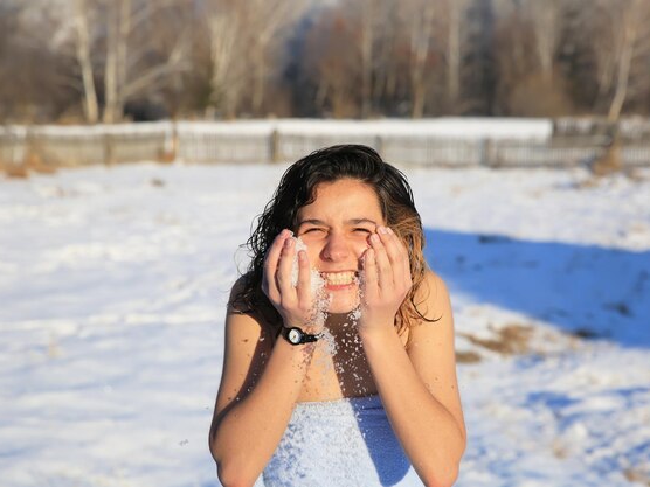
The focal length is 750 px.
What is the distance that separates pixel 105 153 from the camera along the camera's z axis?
20044 millimetres

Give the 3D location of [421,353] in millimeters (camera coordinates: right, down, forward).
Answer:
(182, 208, 1417)

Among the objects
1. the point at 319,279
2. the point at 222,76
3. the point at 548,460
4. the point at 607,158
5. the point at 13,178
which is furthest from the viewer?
the point at 222,76

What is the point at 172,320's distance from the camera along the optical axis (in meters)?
6.47

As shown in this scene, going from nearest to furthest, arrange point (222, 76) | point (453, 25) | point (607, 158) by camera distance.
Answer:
point (607, 158) < point (222, 76) < point (453, 25)

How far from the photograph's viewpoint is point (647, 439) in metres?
4.33

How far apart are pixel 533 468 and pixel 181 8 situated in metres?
31.0

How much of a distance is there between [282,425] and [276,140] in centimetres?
2079

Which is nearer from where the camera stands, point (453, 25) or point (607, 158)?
point (607, 158)

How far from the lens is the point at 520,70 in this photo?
39.2 m

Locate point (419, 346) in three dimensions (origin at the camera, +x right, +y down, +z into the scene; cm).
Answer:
(18, 20, 142)

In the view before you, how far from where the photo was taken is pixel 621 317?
696cm

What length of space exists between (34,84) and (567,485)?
2959 cm

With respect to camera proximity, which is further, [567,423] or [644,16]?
[644,16]

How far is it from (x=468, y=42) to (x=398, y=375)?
4359 cm

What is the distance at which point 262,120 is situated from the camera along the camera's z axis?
102ft

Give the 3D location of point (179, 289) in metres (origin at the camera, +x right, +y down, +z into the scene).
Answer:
(-1.44, 0.45, 7.49)

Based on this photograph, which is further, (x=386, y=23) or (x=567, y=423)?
(x=386, y=23)

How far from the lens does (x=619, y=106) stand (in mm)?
35318

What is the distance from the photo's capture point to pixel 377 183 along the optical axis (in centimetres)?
141

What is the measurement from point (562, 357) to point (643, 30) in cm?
3335

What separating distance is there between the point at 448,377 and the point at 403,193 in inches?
14.3

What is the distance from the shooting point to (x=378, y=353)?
1255 millimetres
